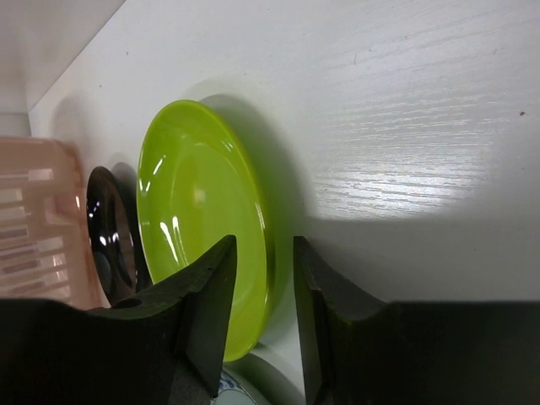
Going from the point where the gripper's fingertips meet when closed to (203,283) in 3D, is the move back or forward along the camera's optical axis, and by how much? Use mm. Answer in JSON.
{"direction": "back", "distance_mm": 59}

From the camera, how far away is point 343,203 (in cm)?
12.7

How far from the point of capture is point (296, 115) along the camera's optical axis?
13.9cm

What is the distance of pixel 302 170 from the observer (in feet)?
0.464

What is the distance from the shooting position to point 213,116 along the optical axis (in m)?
0.156

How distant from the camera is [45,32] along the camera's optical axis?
31.6 centimetres

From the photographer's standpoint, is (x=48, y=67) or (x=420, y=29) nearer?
(x=420, y=29)

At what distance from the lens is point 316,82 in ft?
0.423

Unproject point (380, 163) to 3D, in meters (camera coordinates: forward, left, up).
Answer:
(0.114, -0.035, 0.013)

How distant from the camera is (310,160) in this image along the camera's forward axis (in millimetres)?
137

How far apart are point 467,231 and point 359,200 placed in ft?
0.123

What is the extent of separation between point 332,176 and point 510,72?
64mm

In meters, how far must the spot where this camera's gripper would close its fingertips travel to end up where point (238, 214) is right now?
0.032

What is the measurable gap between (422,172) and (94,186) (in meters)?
0.334

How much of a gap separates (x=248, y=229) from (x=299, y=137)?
57 mm

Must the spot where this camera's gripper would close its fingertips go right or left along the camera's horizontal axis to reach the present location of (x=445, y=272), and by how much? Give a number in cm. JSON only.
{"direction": "right", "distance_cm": 5.8}

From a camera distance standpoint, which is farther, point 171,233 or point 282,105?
point 171,233

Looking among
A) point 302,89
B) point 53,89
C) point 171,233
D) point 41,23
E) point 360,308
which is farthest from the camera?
point 53,89

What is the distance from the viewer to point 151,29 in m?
0.228

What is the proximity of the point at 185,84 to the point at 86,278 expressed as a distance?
0.361 metres

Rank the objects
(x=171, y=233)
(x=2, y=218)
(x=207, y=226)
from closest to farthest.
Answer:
(x=207, y=226), (x=171, y=233), (x=2, y=218)

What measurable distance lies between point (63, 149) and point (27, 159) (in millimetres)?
45

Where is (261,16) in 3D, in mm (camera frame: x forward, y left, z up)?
(146, 7, 82)

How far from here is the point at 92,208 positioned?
1.175ft

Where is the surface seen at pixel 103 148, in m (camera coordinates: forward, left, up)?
(0.353, 0.187, 0.055)

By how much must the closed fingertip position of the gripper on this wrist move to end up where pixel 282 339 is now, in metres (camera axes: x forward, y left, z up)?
(0.019, -0.008, -0.052)
